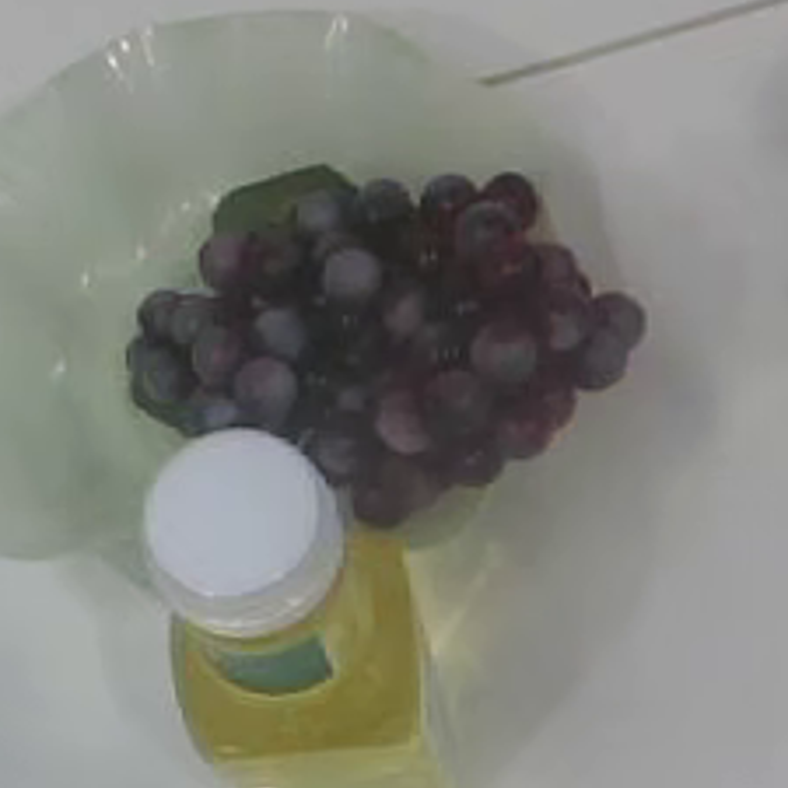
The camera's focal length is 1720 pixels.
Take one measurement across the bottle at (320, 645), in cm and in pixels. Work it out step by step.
Real size ≈ 6.0 cm
Edges: (177, 677), (420, 623)
Size in pixels = sqrt((420 - 177)^2 + (677 - 623)^2) = 249 px
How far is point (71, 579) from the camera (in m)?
0.584
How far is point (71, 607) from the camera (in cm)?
58.0
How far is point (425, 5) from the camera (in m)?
0.651
